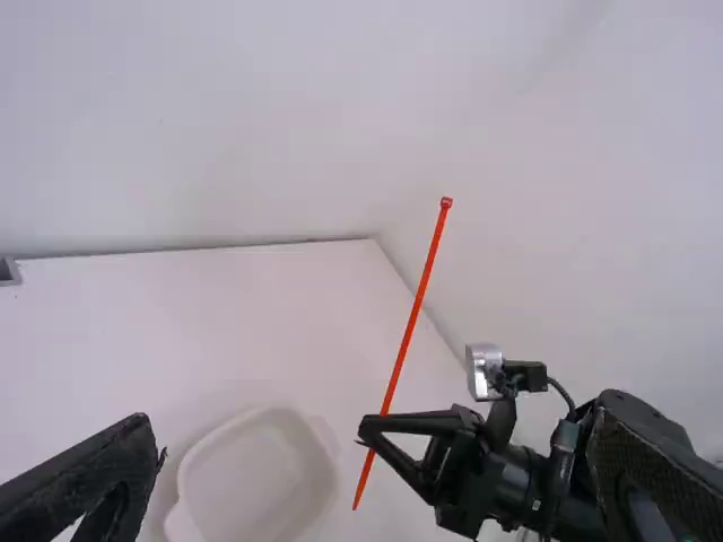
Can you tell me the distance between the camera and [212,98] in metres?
0.467

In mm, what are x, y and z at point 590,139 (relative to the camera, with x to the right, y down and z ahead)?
(427, -265, 853)

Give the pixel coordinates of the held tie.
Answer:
(412, 320)

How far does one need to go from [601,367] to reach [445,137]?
1.831ft

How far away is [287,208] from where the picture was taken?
75.0 centimetres

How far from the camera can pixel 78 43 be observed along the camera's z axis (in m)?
0.345

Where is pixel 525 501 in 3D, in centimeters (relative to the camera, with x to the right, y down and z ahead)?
(11.3, 16.5, 31.9)

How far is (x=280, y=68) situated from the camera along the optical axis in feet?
1.601

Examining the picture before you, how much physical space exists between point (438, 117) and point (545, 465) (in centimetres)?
64.1

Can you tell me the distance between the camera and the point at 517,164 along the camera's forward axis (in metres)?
0.927

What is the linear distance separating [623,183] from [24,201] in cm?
92.0

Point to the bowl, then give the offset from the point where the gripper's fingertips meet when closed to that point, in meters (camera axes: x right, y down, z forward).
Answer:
(257, 478), offset (-0.132, 0.199, 0.410)

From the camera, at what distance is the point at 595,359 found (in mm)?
882

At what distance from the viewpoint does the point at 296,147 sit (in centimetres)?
62.6

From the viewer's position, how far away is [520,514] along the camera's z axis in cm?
31.9

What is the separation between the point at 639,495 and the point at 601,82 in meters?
0.943

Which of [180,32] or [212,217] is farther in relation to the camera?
[212,217]

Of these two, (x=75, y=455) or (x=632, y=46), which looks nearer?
(x=75, y=455)

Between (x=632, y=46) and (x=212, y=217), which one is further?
(x=632, y=46)
